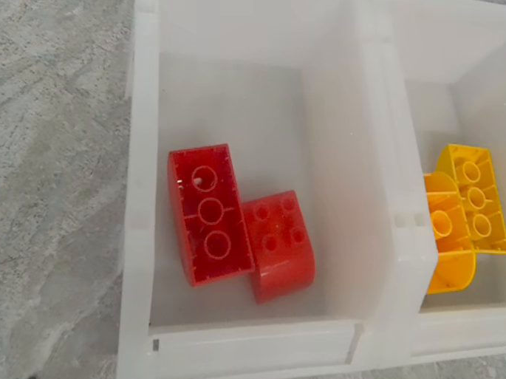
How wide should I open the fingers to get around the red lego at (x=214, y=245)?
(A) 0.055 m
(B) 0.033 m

(B) 0.033 m

